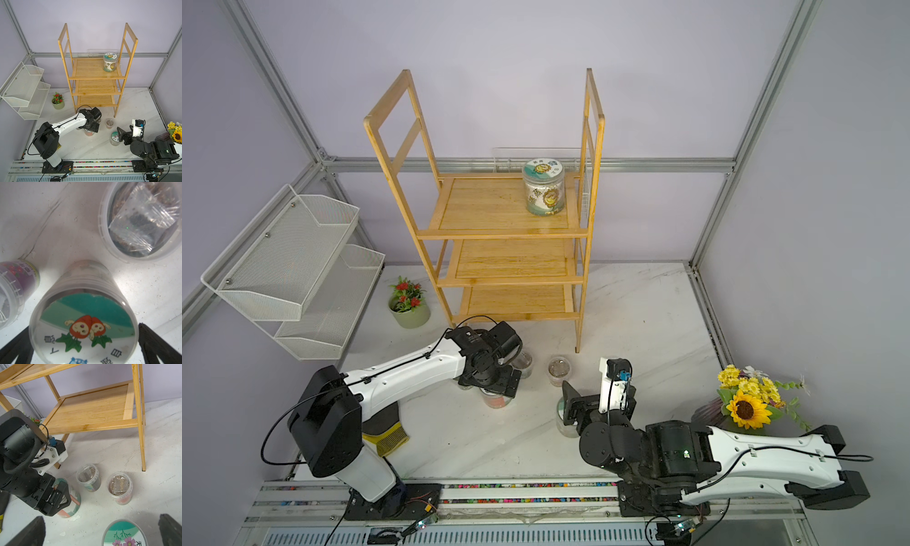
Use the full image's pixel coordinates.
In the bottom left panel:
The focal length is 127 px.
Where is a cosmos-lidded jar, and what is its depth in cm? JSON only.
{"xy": [126, 542], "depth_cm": 22.7}
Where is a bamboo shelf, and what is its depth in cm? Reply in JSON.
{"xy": [88, 411], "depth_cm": 39.7}
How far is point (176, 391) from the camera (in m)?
0.60
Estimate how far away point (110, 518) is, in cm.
34.5
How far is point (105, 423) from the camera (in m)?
0.32
